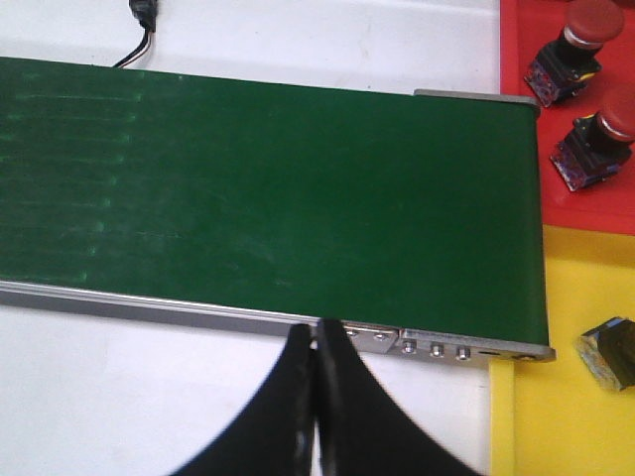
After a quarter turn to the left, which edge would the red tray at (602, 207) be closer to, the bottom or top?
Top.
If a hand at the photo's centre reaches for the yellow tray at (559, 425), does it go right or left?
Right.
As seen from the camera, a string stretched from the gripper to the red mushroom-head button at (596, 20) would run in which direction, right or left?
Right.
